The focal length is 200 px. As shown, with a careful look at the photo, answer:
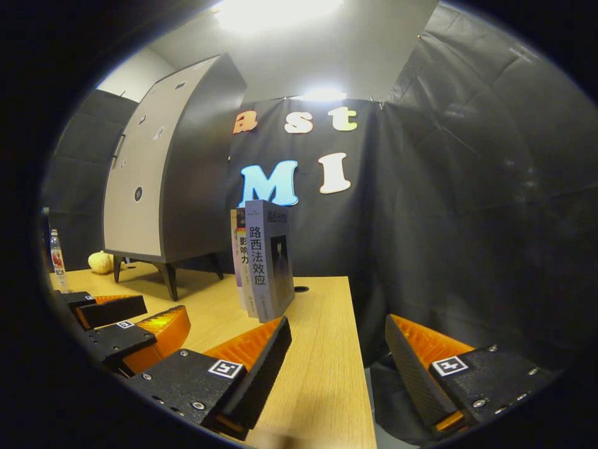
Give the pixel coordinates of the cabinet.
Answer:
(149, 181)

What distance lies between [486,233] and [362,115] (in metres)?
0.986

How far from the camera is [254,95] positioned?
4.037ft

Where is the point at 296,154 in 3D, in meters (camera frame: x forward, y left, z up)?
(1.057, 0.024, 0.439)

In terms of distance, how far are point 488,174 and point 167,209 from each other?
0.919 meters

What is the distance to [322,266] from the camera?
921 millimetres

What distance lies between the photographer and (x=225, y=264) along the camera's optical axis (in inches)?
38.51

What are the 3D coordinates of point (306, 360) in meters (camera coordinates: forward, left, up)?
(0.252, 0.001, -0.247)

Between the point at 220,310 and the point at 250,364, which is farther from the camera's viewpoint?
the point at 220,310

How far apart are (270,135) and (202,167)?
57.8cm

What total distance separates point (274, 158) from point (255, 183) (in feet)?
0.644

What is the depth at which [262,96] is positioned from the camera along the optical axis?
1224 mm

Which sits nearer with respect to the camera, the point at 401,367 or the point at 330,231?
the point at 401,367

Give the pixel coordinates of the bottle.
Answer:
[56,262]

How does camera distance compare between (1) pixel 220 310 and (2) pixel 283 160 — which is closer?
(1) pixel 220 310

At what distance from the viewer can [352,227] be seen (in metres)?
0.895

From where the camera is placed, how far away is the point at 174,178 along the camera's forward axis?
544 millimetres

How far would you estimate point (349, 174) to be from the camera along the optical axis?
0.950 meters

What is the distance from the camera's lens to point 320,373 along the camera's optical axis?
8.46 inches
